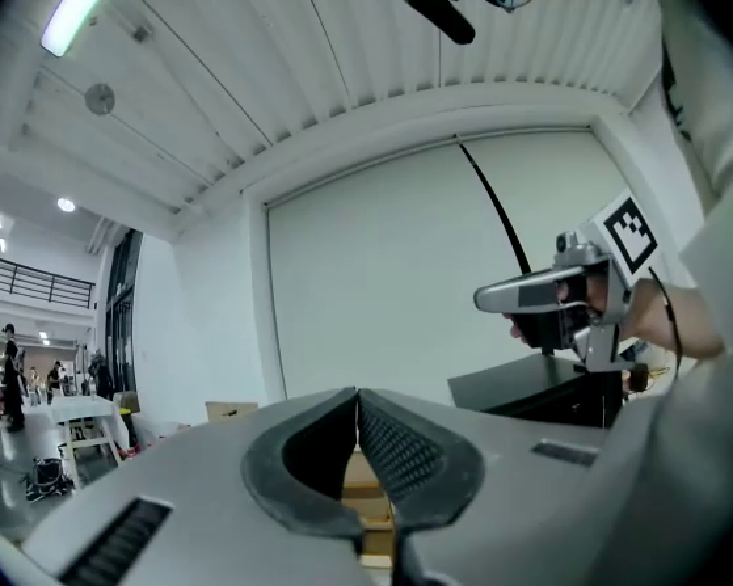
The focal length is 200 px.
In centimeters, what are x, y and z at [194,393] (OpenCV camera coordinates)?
(-137.6, 83.0, 118.5)

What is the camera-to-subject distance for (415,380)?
110.9 centimetres

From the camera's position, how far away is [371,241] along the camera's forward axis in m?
1.327

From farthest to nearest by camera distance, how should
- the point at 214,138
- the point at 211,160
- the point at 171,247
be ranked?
the point at 171,247, the point at 211,160, the point at 214,138

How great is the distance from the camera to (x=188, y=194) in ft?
4.641

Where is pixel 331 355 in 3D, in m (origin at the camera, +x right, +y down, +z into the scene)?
(-0.225, 0.406, 1.231)

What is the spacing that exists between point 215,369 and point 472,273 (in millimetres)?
1884

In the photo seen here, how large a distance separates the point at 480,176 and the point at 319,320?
157.6cm

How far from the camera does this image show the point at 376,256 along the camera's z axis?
130.1cm

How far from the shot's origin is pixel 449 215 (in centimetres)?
125.8

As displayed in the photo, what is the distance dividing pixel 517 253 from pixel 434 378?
3.091ft

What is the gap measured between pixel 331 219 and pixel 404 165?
2.387 feet

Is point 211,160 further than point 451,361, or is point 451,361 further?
point 211,160

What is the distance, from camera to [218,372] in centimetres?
117.0

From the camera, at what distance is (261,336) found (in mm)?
1225

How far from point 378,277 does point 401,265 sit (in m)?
0.169

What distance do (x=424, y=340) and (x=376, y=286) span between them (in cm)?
43.9

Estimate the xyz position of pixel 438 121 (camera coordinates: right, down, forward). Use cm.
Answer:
(58.6, -134.8, 123.3)

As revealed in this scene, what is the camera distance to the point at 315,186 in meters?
1.519

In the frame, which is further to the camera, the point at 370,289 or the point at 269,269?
the point at 269,269

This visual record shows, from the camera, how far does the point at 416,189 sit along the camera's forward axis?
1342 mm

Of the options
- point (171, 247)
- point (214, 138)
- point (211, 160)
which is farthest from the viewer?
point (171, 247)

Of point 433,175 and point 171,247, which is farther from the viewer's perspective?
point 171,247
